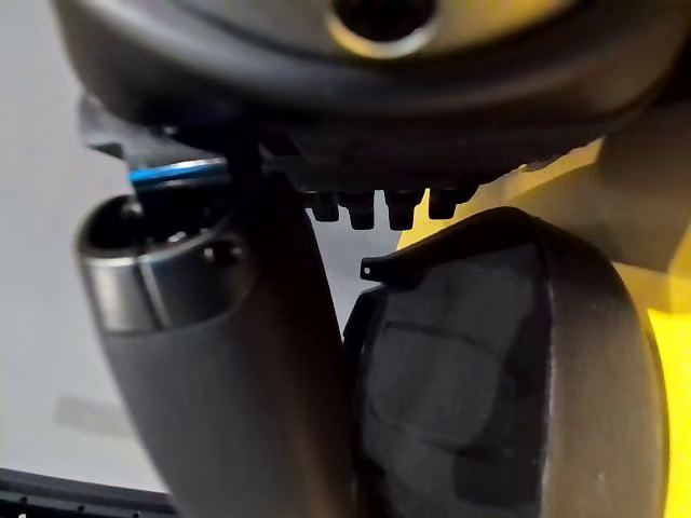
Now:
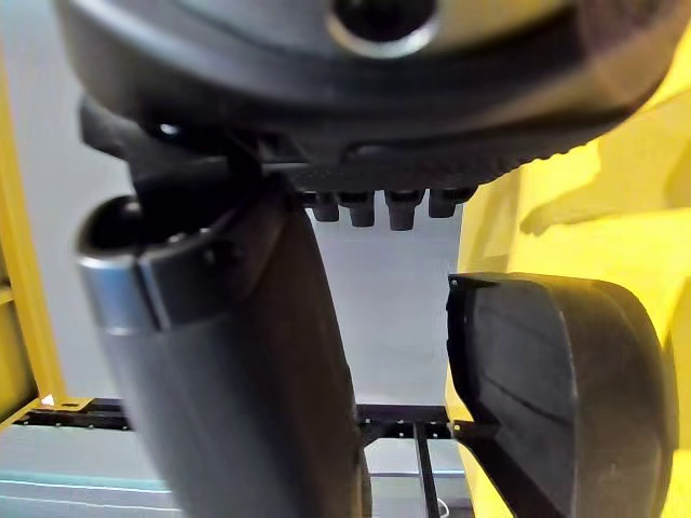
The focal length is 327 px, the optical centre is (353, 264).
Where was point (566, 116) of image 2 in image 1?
on the gripper
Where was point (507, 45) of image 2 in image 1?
on the gripper
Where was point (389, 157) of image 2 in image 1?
on the gripper
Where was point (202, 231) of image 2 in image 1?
on the gripper
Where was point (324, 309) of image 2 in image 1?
on the gripper
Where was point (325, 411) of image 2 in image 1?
on the gripper
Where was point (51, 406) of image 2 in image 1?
out of view
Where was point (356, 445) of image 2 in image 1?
on the gripper
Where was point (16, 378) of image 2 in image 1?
out of view
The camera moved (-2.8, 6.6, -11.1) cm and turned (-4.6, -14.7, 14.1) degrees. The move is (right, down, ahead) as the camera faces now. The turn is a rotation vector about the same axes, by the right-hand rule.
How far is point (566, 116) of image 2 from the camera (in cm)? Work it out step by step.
Match in image 1: it moves with the camera, so can't triangulate
Estimated depth ≈ 6.4 cm
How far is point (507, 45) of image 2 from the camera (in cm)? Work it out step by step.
Match in image 1: it moves with the camera, so can't triangulate
Estimated depth ≈ 5.0 cm
